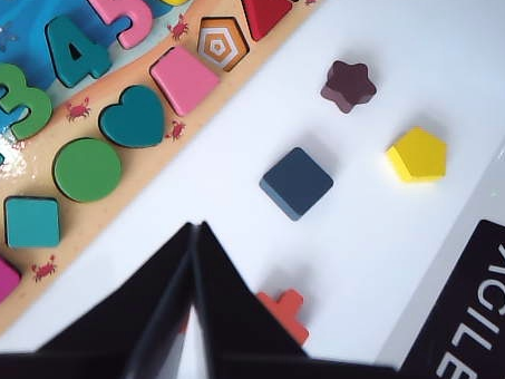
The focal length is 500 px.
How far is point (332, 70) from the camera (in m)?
0.320
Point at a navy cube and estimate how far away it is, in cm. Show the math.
Location: (297, 181)
Opposite edges: (276, 202), (316, 163)
Size in pixels = sqrt((316 - 276)^2 + (202 - 163)^2) = 56 px
Physical size ≈ 3.3 cm
Depth = focal length * physical size / size in pixels = 500 * 3.3 / 56 = 29.5 cm
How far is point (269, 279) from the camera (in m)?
0.296
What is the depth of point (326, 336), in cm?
29.2
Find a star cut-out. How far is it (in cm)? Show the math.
Location: (349, 86)
Opposite edges: (329, 70), (369, 99)
Size in pixels = sqrt((369 - 329)^2 + (99 - 70)^2) = 49 px
Physical size ≈ 3.1 cm
Depth = focal length * physical size / size in pixels = 500 * 3.1 / 49 = 31.6 cm
